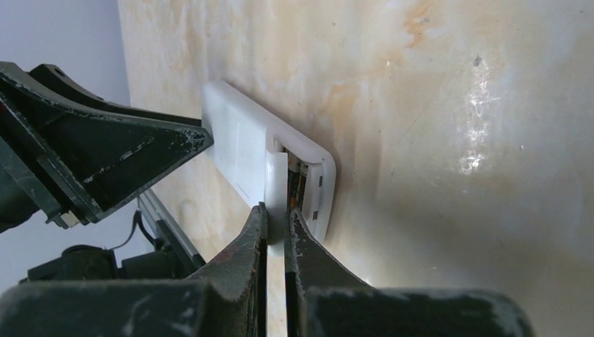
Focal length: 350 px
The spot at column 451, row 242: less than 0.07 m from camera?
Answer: No
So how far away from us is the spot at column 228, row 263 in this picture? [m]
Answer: 0.086 m
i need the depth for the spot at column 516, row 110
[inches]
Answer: 3.5 in
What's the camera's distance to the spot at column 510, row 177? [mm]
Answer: 92 mm
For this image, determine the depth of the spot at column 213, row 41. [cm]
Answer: 24.5 cm
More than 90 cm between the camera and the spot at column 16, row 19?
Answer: No
